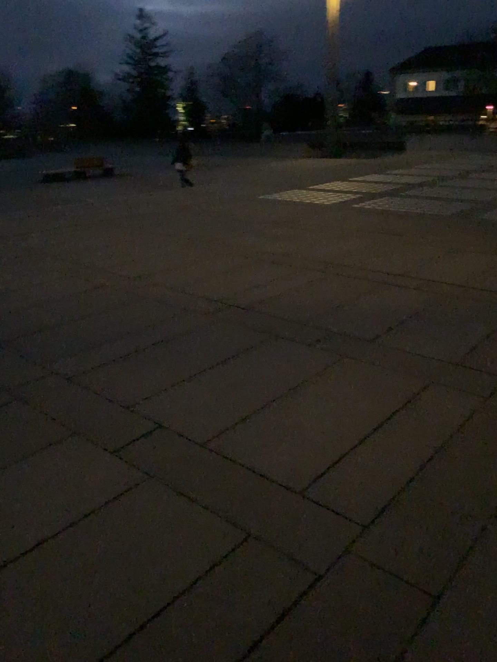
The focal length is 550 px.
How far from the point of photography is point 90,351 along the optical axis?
15.6 feet

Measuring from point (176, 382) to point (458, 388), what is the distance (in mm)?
2081

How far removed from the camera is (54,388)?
4.15m

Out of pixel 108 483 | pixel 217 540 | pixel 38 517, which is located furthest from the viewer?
pixel 108 483

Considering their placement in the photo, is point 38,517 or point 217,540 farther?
point 38,517

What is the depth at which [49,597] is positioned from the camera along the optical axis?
2.32 meters

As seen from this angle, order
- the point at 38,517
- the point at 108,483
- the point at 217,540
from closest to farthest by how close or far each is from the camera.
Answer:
the point at 217,540
the point at 38,517
the point at 108,483

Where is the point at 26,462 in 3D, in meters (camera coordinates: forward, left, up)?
(3.23, 1.30, -0.82)

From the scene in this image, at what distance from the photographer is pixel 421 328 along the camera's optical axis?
4.99 metres

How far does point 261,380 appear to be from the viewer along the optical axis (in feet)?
13.8

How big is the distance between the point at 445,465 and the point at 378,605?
112 cm

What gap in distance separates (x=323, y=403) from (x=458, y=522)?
4.36 ft

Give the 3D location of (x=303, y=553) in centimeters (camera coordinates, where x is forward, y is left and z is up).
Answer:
(252, -25, -105)

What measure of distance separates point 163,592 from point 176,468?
90 cm

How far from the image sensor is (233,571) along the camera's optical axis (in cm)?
243

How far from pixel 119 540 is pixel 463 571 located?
1.57m

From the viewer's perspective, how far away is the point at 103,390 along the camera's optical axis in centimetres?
409

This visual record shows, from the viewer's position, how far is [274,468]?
10.3 feet

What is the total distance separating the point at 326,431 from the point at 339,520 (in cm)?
82

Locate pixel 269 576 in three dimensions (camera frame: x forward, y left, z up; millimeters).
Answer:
(2396, -95, -1100)

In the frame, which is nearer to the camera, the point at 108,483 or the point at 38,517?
the point at 38,517

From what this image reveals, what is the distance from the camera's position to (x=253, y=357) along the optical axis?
4.59 metres
